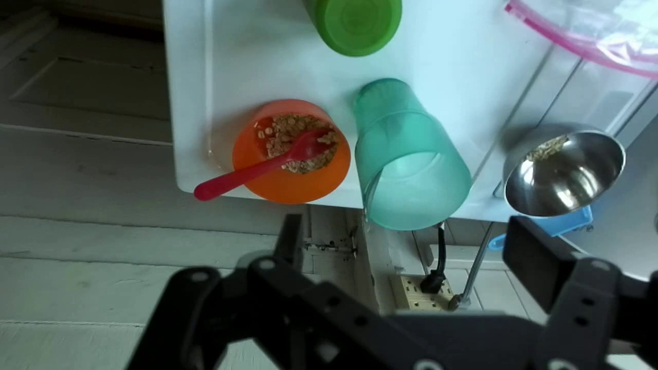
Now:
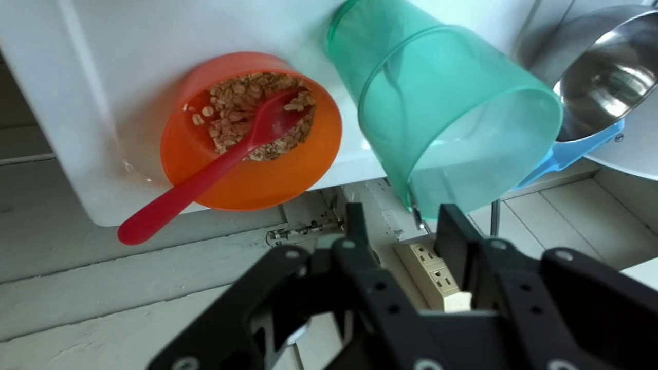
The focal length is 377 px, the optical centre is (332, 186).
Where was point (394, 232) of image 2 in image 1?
[394, 267]
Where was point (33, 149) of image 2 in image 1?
[141, 134]
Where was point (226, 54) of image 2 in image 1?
[289, 98]
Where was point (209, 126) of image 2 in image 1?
[267, 140]
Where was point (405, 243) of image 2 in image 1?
[399, 275]
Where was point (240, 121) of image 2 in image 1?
[287, 142]
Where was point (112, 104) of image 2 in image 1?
[214, 113]
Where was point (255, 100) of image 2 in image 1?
[299, 131]
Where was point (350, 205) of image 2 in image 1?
moved
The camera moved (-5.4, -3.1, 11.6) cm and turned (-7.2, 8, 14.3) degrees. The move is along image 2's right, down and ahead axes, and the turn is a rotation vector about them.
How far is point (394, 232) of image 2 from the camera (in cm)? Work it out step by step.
Same point in image 1: (394, 267)
Lens distortion: small
With the camera's turn undone = (394, 267) rotated by (7.2, -8, -14.3) degrees = (352, 207)
Parallax in x = 352 - 394 = -42 px
Pixels from centre = 352 - 332 = 20 px
Depth = (focal length * move right - pixels from centre * move ahead) / parallax = (377 * (-5.4) - 20 * 11.6) / (-42) = (-2035.8 - 232) / (-42) = -2267.8 / (-42) = 54.0 cm
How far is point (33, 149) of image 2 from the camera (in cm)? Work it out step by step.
Same point in image 1: (141, 134)
Lens distortion: small
With the camera's turn undone = (141, 134) rotated by (7.2, -8, -14.3) degrees = (51, 140)
Parallax in x = 51 - 33 = 18 px
Pixels from centre = 51 - 332 = -281 px
Depth = (focal length * move right - pixels from centre * move ahead) / parallax = (377 * (-5.4) - (-281) * 11.6) / 18 = (-2035.8 - (-3259.6)) / 18 = 1223.8 / 18 = 68.0 cm
